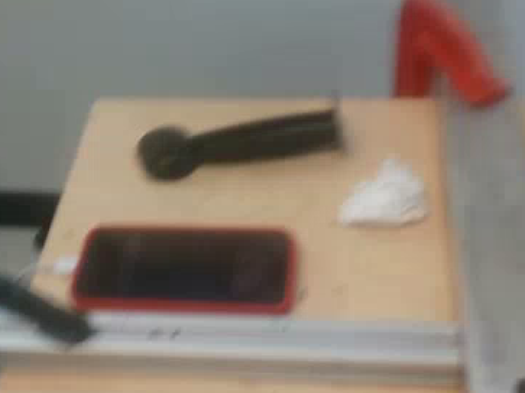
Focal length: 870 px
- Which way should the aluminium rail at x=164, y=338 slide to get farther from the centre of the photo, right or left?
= left
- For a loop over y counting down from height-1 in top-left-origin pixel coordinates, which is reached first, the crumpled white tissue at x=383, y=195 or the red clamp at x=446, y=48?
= the crumpled white tissue
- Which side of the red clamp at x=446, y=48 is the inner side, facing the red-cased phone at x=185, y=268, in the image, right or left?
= left
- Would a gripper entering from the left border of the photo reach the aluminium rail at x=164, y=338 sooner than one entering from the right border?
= yes
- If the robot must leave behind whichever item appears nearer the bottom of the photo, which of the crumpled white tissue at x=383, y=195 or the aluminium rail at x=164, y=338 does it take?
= the crumpled white tissue
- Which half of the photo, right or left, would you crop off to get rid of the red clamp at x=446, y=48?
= right
